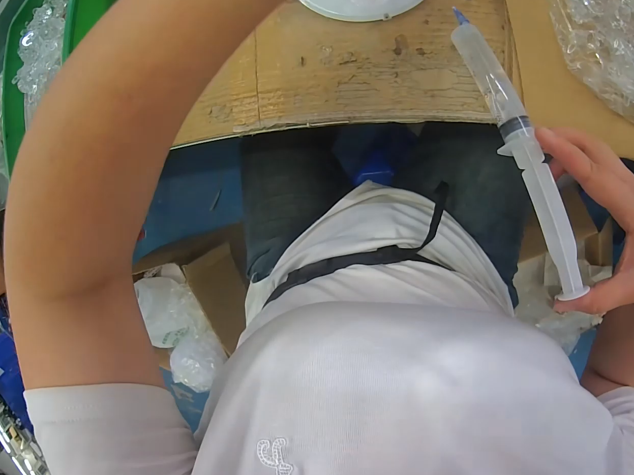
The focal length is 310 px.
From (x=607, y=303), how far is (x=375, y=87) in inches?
9.00

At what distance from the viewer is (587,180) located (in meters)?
0.115

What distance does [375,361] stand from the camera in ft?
0.460

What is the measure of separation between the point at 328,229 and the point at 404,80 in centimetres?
17.2

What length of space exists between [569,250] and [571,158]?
53 millimetres

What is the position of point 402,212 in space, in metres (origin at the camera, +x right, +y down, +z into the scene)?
(0.090, -0.027, 0.324)

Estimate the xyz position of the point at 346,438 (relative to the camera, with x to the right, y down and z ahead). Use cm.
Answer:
(1.1, 9.0, 12.0)

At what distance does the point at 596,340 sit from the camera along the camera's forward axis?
21.5cm

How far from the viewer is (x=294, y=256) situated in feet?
1.104

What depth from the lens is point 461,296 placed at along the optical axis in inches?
9.39

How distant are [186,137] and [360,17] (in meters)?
0.199

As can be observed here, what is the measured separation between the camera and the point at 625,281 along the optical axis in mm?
109

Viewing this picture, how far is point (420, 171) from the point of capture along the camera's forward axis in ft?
1.320

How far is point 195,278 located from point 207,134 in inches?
26.12

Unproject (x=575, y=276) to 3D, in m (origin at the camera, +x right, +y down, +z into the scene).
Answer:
(0.145, 0.020, 0.131)

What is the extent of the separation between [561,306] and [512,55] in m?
0.191

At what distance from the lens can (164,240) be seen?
1.332 meters

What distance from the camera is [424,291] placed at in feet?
0.781
